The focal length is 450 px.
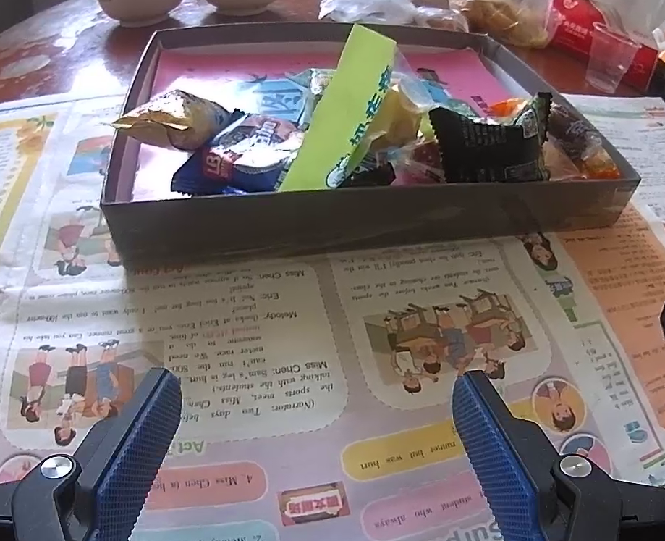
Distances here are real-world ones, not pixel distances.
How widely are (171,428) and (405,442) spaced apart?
0.087 metres

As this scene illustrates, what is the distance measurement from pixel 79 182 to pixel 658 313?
35.0cm

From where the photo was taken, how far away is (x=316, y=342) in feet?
0.592

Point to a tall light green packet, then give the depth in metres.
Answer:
(345, 110), 0.167 metres

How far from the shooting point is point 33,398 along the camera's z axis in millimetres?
143

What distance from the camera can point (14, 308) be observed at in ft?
0.554

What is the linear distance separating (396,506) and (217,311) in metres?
0.106

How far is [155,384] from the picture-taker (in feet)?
0.329

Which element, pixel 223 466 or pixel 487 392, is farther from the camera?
pixel 223 466

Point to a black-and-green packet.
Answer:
(490, 146)

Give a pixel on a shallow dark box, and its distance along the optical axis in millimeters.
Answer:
[367, 222], 203 millimeters

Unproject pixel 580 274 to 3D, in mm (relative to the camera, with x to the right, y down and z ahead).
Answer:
(139, 3, 223)

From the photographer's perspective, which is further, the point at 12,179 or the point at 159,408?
the point at 12,179

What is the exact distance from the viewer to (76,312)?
174 mm

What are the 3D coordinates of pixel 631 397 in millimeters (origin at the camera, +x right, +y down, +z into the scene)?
(143, 61, 172)

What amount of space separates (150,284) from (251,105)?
15.5 cm

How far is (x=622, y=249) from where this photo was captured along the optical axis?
242 millimetres

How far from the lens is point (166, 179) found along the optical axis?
0.223 meters

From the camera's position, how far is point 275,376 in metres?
0.168

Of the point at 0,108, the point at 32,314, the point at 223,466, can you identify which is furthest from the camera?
the point at 0,108
